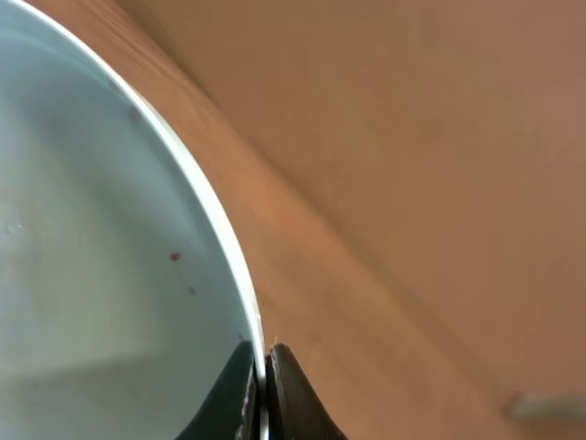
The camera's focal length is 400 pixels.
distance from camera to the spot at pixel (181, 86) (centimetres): 40.5
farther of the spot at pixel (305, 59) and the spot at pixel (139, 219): spot at pixel (305, 59)
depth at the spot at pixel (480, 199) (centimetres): 46.6
